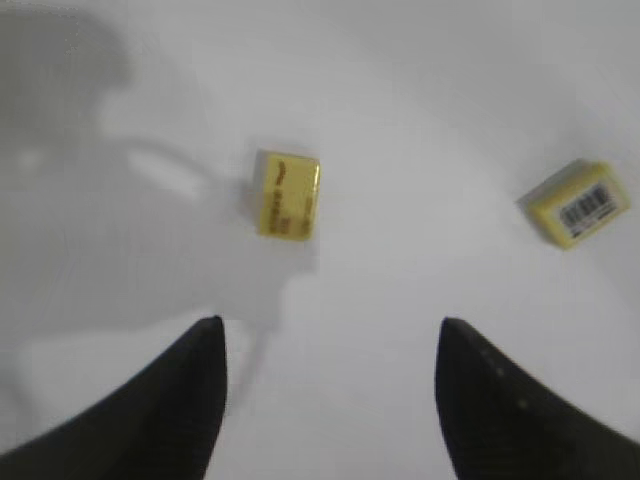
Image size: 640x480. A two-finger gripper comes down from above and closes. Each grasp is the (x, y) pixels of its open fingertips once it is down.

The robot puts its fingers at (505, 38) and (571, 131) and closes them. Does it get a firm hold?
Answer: No

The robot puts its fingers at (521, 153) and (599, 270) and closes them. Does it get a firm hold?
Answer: Yes

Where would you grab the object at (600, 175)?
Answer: [[544, 159], [602, 247]]

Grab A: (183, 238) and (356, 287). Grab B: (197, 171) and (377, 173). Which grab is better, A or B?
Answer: B

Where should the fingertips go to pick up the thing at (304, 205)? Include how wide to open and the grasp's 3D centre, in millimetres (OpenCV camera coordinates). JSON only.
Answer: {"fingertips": [[228, 191], [346, 200]], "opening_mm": 45, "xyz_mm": [-13, -10, 189]}

